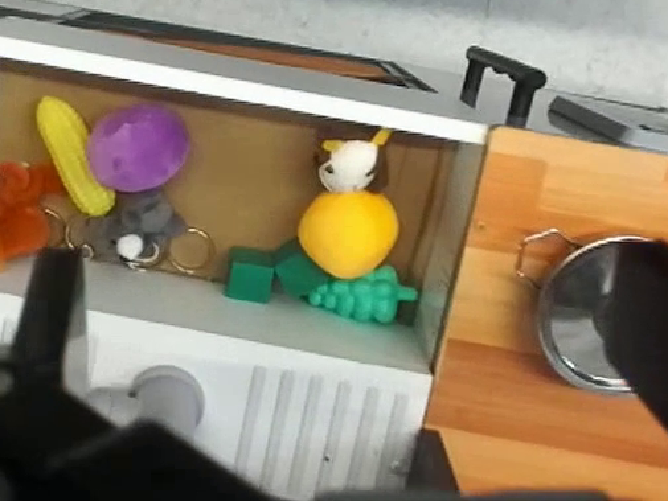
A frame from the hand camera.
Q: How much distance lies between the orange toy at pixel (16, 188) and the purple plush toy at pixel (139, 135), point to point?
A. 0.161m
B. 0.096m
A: B
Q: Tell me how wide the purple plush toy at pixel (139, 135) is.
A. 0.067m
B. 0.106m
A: A
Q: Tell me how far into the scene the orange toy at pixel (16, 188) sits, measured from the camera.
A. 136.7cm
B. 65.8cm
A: B
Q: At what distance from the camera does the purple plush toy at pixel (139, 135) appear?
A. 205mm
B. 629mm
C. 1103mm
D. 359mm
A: B
